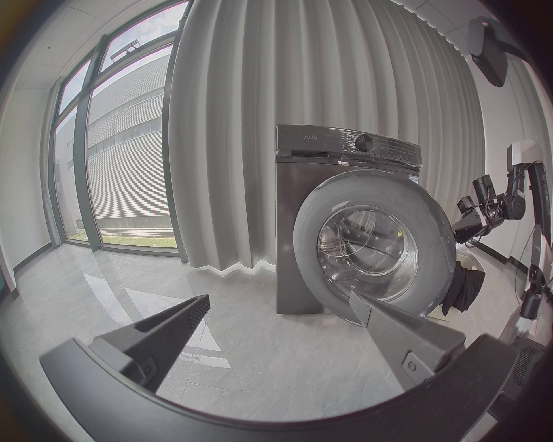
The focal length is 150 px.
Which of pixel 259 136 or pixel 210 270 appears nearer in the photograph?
pixel 259 136

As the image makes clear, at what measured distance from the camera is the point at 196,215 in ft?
3.084

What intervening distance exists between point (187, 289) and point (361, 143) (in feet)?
3.898

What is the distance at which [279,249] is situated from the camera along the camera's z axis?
1.851ft

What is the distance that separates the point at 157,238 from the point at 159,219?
244mm

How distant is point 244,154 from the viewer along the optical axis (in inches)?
31.49

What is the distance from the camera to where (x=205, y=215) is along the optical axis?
2.984 feet

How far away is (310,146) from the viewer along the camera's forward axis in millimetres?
435

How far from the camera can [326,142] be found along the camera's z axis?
0.431m

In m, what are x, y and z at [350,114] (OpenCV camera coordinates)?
(0.476, -0.681, 0.770)

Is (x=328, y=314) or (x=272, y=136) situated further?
(x=272, y=136)

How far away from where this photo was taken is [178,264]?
3.612 feet

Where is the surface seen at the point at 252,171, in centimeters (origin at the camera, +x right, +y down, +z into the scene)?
(-14.3, -29.5, 86.2)

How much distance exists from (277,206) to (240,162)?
1.511ft

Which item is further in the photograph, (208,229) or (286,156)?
(208,229)

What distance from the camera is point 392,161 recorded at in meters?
0.434

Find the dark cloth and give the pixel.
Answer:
(463, 287)

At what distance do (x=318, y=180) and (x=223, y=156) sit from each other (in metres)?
0.638
